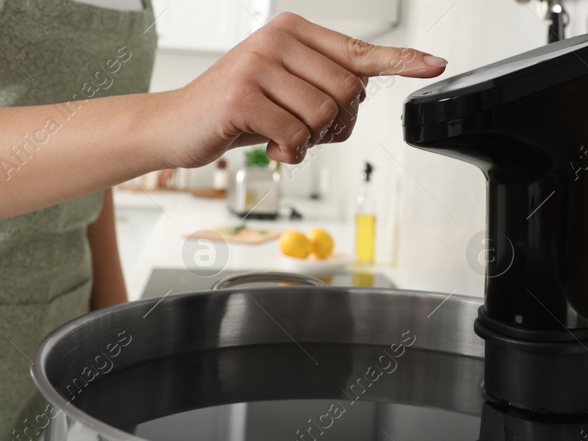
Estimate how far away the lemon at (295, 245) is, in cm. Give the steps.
Edge pixels: (278, 244), (311, 244)
True size ~ 8.1 cm
Size in pixels = 311 - 278 = 33 px
Focal length ~ 730 px
Depth = focal length * true size / size in pixels = 730 * 8.1 / 33 = 179.2 cm
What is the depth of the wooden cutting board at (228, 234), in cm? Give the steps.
Edge pixels: (185, 237), (282, 231)
True size ~ 28.4 cm
Size in pixels = sqrt((282 - 185)**2 + (237 - 231)**2) = 97 px
Depth = focal length * true size / size in pixels = 730 * 28.4 / 97 = 213.7 cm
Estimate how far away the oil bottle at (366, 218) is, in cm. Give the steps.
Edge pixels: (367, 161), (365, 263)
True size ~ 26.6 cm
Size in pixels = sqrt((367 - 365)**2 + (263 - 161)**2) = 102 px
Depth = focal length * true size / size in pixels = 730 * 26.6 / 102 = 190.4 cm
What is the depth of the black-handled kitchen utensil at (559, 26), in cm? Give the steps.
Edge pixels: (557, 4), (555, 42)
True size ~ 4.3 cm
Size in pixels = sqrt((557 - 555)**2 + (42 - 4)**2) = 38 px
Depth = focal length * true size / size in pixels = 730 * 4.3 / 38 = 82.6 cm
